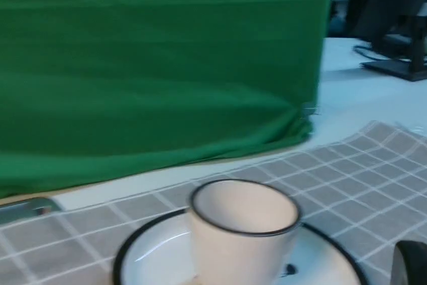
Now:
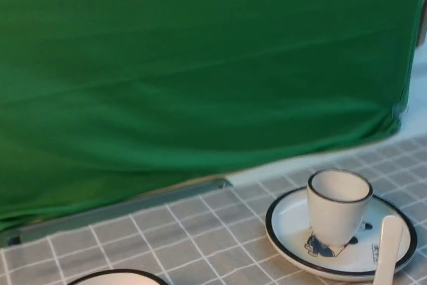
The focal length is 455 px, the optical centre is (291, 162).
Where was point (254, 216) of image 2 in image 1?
[95, 261]
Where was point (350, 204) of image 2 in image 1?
[266, 237]
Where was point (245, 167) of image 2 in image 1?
[87, 181]
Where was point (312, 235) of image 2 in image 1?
out of view
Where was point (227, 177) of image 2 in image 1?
[54, 196]
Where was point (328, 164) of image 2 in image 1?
[220, 176]
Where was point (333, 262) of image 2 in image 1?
out of view
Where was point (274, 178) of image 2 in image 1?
[137, 196]
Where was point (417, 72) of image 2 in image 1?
[320, 78]
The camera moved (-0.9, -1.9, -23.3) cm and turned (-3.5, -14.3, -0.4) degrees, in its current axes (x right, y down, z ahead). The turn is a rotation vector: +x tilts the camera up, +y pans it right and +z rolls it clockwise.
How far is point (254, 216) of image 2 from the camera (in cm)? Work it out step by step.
Same point in image 1: (95, 261)
Lens distortion: small
Corrected for the turn = (95, 261) rotated by (3.5, 14.3, 0.4) degrees = (220, 225)
Parallax in x = 220 - 254 = -34 px
Pixels from centre = 220 - 291 = -71 px
Depth = (focal length * move right - pixels from centre * move ahead) / parallax = (455 * (-0.9) - (-71) * (-23.3)) / (-34) = (-409.5 - 1654.3) / (-34) = -2063.8 / (-34) = 60.7 cm
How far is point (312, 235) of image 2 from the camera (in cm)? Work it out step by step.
Same point in image 1: out of view, so can't triangulate
Estimated depth: about 57.9 cm
